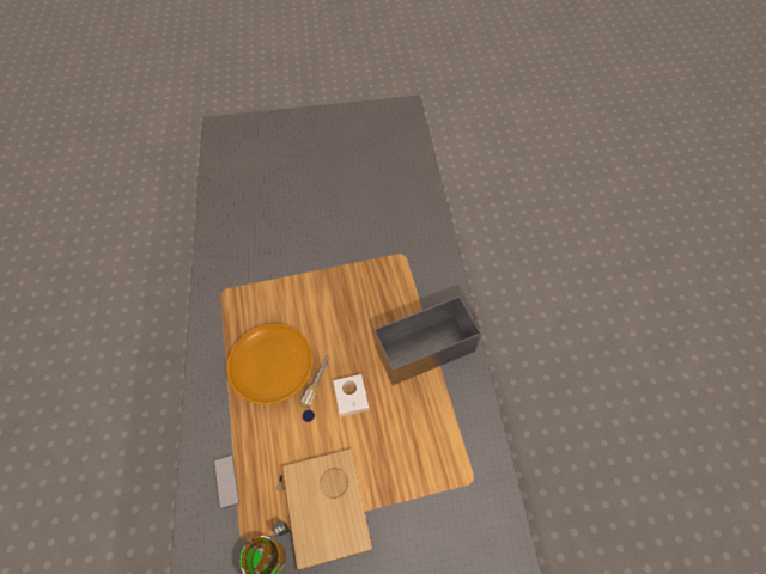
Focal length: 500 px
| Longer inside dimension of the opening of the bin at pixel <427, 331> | 16.3 centimetres |
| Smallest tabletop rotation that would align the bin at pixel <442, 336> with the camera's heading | 68° |
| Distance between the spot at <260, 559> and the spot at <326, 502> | 12.6 centimetres |
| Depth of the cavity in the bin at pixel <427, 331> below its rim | 7.6 centimetres |
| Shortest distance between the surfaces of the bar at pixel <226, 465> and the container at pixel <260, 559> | 7.0 centimetres |
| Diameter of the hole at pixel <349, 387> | 2.6 centimetres |
